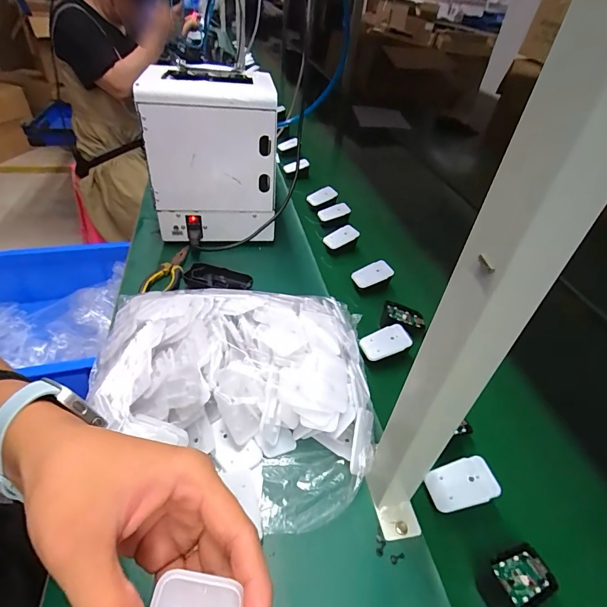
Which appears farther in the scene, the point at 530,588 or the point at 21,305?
the point at 21,305

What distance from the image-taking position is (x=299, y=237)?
79.5 centimetres

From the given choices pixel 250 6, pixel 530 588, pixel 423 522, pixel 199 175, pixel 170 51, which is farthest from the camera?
pixel 250 6

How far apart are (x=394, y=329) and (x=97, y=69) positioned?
132.2 cm

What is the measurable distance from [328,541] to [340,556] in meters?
0.016

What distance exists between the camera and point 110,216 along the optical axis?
1527mm

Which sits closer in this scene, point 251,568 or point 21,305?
point 251,568

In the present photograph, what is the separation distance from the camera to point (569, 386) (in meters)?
0.672

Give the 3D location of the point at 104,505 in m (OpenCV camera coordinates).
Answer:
(-0.093, 0.095, 0.177)

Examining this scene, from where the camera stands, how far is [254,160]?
651mm

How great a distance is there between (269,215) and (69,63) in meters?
1.111

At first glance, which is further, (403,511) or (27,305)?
(27,305)

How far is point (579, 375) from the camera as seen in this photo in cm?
66.7

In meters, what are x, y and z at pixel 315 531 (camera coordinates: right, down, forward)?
(0.012, 0.227, 0.376)

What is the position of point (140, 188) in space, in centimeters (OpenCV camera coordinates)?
(-62.0, -43.6, 144.0)

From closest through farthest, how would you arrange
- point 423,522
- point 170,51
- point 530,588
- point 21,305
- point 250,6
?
point 530,588 < point 423,522 < point 21,305 < point 170,51 < point 250,6

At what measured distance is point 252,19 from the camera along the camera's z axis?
2.106 meters

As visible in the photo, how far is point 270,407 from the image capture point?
0.417 meters

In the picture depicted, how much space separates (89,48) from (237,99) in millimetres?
990

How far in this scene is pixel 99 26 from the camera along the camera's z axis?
48.08 inches

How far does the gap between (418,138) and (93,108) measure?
3.960ft

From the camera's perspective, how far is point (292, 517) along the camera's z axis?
1.259 ft

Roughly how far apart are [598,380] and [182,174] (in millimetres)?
803
